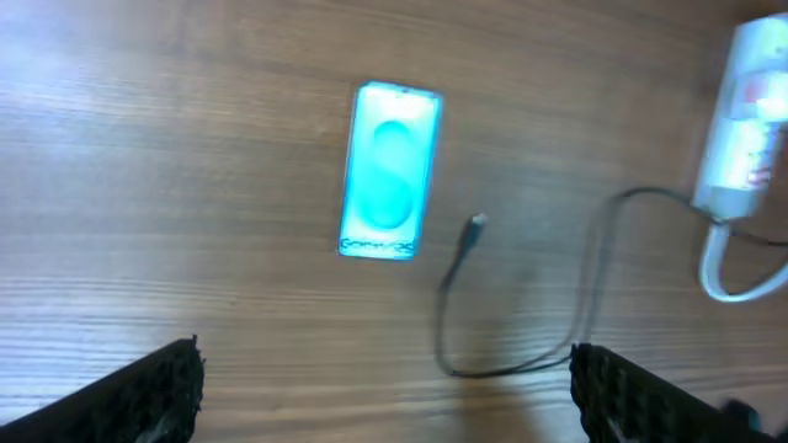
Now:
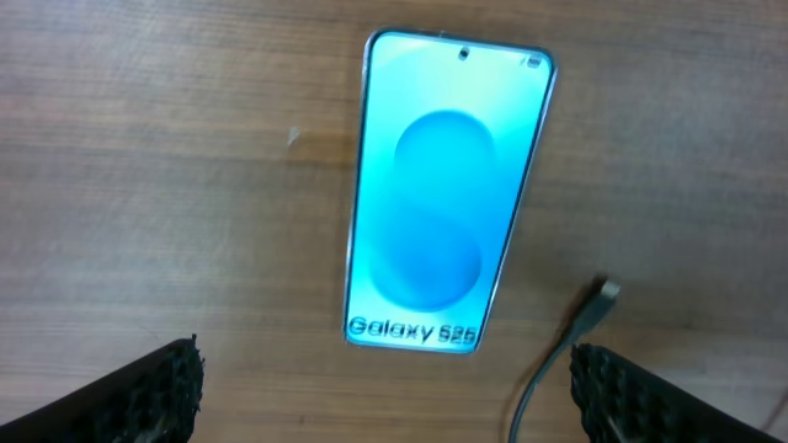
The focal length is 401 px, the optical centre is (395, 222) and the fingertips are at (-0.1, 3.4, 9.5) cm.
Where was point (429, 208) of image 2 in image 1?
[386, 171]
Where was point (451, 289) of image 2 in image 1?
[399, 217]
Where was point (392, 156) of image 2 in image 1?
[367, 143]
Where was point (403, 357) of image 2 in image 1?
[370, 266]
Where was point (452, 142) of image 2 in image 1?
[395, 137]
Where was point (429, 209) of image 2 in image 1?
[386, 172]
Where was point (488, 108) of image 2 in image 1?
[411, 121]
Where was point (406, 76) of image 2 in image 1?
[375, 104]
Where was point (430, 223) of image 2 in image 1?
[387, 179]
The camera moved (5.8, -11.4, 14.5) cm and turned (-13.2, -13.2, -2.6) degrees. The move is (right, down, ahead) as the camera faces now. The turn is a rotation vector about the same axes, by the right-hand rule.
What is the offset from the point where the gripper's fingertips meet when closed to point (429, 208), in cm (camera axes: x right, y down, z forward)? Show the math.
Match in image 1: (386, 171)
Lens distortion: small
Corrected for the turn = (386, 171) rotated by (13.2, 13.2, 2.6) degrees = (487, 72)
Parallax in y = 72 − 208 = -136 px
Pixels from centre = 72 − 222 = -150 px
Depth = (focal length × move down − pixels from centre × move ahead) ÷ parallax = (401 × (-11.4) − (-150) × 14.5) ÷ (-136) = (-4571.4 − (-2175)) ÷ (-136) = -2396.4 ÷ (-136) = 17.6 cm
Right of the camera = (x − centre x) × depth ÷ focal length = (429 − 395) × 17.6 ÷ 401 = 1.5 cm
Down from the camera = (y − centre y) × depth ÷ focal length = (208 − 222) × 17.6 ÷ 401 = -0.6 cm
From the fingertips = (right, down, depth) − fingertips = (1.5, -0.6, 17.6) − (-0.1, 3.4, 9.5) = (1.6, -4.0, 8.1) cm
Between the fingers? no
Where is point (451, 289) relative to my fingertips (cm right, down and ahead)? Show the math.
Match in image 1: (399, 217)
Lens distortion: small
Corrected for the turn = (399, 217) rotated by (13.2, 13.2, 2.6) degrees = (498, 123)
Parallax in y = 123 − 289 = -166 px
Pixels from centre = 123 − 222 = -99 px
Depth = (focal length × move down − pixels from centre × move ahead) ÷ parallax = (401 × (-11.4) − (-99) × 14.5) ÷ (-166) = (-4571.4 − (-1435.5)) ÷ (-166) = -3135.9 ÷ (-166) = 18.9 cm
Right of the camera = (x − centre x) × depth ÷ focal length = (451 − 395) × 18.9 ÷ 401 = 2.6 cm
Down from the camera = (y − centre y) × depth ÷ focal length = (289 − 222) × 18.9 ÷ 401 = 3.2 cm
From the fingertips = (right, down, depth) − fingertips = (2.6, 3.2, 18.9) − (-0.1, 3.4, 9.5) = (2.7, -0.2, 9.4) cm
Between the fingers? no
